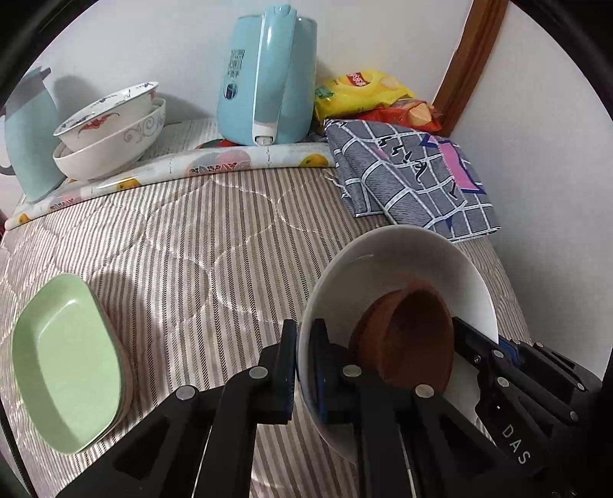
- Estimate, in the real 3D scene, the distance from the small brown dish at (409,337) to the white bowl at (402,265). A rough figure will do. Reply in plain English.
- Best guess: 4 cm.
- Which has the lower depth value, point (471,168) or the white bowl at (402,265)? Reply in plain English.
- I'd say the white bowl at (402,265).
- I want the depth gap: how far behind the rolled patterned mat at (172,172) is point (338,69)? A rough figure will do. Reply in plain English.
- It's 8 cm farther away.
- dist the blue kettle at (267,72) to the folded grey checked cloth at (413,176)? A rough figure will do. Reply in plain English.
- Just about 20 cm.
- Depth of the small brown dish at (409,337) from the viewer? A rough figure will do. Reply in plain English.
- Depth: 13 cm.
- Give the 3D distance separating the rolled patterned mat at (172,172) and point (485,150). A rough figure will do. Reply in plain English.
- Approximately 60 cm.
- ok so the blue kettle at (267,72) and the folded grey checked cloth at (413,176), which one is further away from the camera in this shot
Reply in plain English.
- It's the folded grey checked cloth.
